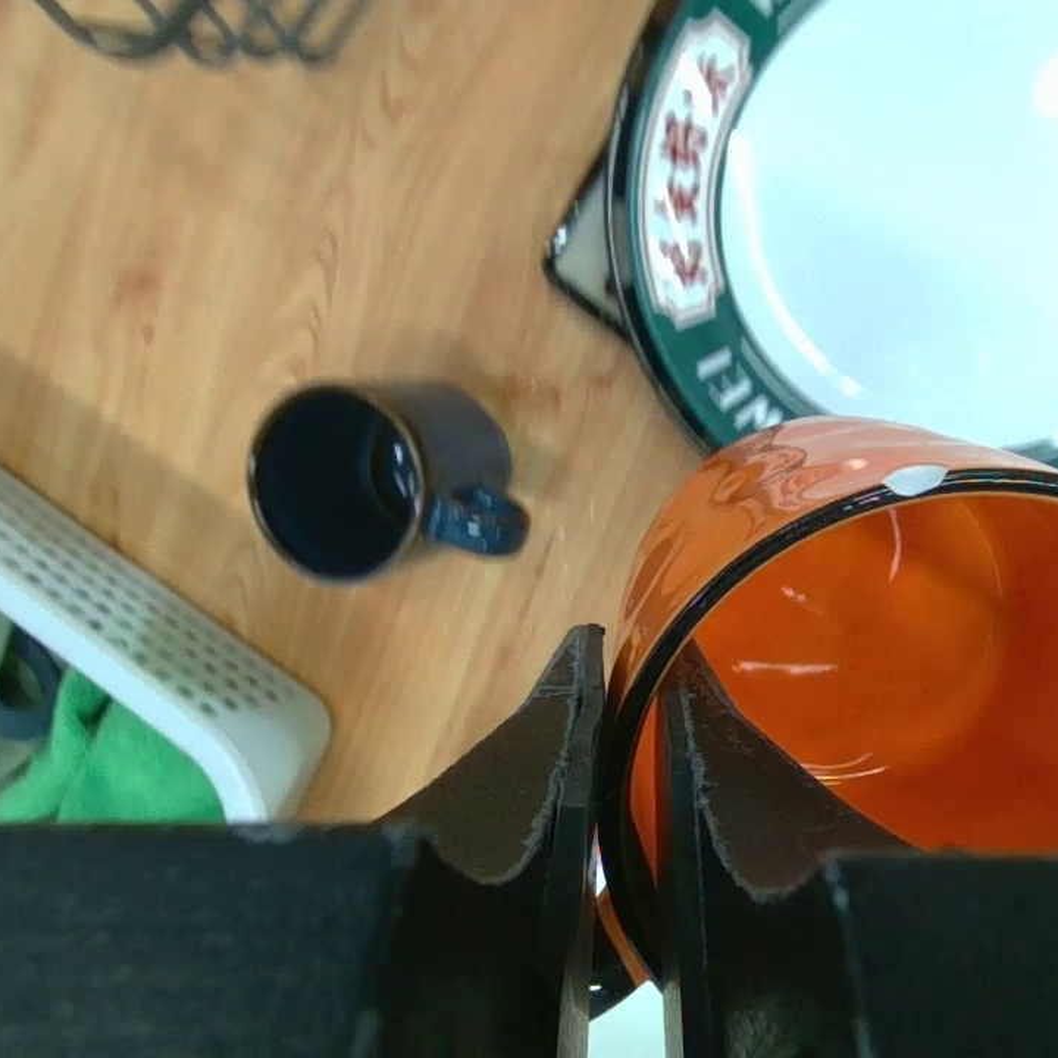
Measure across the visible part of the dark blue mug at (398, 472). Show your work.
True size: about 8.9 cm
Edges: (250, 497), (511, 453)
Size in the image = sqrt((511 - 250)^2 + (497 - 453)^2) = 265 px
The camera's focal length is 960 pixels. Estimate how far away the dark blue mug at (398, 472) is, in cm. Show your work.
Depth = focal length * true size / size in the image = 960 * 8.9 / 265 = 32.2 cm
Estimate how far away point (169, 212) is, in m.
0.39
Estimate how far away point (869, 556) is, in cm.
19.4
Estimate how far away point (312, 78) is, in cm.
36.1
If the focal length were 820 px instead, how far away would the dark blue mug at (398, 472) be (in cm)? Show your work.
Depth = focal length * true size / size in the image = 820 * 8.9 / 265 = 27.5 cm
